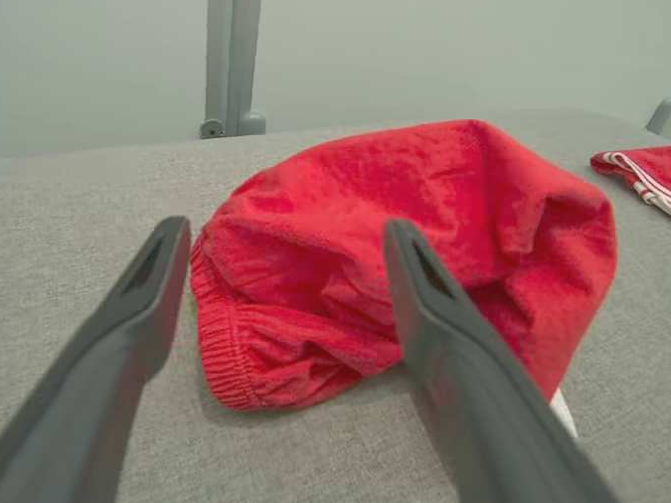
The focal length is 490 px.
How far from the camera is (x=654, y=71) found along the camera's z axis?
43.37 inches

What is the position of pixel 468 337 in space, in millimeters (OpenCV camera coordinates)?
(20, 13, 80)

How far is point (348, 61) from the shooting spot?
2.377ft

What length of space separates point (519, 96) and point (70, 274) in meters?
0.919

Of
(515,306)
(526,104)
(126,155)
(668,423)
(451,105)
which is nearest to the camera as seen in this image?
(515,306)

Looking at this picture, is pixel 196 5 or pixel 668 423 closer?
pixel 668 423

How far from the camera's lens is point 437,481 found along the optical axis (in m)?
0.202

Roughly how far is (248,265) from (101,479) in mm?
140

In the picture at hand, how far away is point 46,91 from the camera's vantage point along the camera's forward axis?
0.539 meters

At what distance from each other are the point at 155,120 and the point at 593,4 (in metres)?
0.797

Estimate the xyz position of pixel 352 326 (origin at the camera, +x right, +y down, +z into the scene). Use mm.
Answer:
(6, 29, 198)

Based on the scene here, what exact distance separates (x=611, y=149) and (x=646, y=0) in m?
0.658

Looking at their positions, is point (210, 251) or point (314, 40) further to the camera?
point (314, 40)

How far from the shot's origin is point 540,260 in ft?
0.651

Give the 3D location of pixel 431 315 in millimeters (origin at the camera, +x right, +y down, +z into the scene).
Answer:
(15, 10, 84)

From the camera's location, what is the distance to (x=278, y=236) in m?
0.196

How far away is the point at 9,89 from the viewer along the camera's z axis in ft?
1.691

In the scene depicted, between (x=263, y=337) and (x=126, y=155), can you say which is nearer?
(x=263, y=337)

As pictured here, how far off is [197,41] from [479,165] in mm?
520

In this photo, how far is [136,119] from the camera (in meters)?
0.618

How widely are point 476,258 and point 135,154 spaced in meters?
0.269

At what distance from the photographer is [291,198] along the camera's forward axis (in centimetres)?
21.0

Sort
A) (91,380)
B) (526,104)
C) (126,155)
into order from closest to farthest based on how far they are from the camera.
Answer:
(91,380) → (126,155) → (526,104)
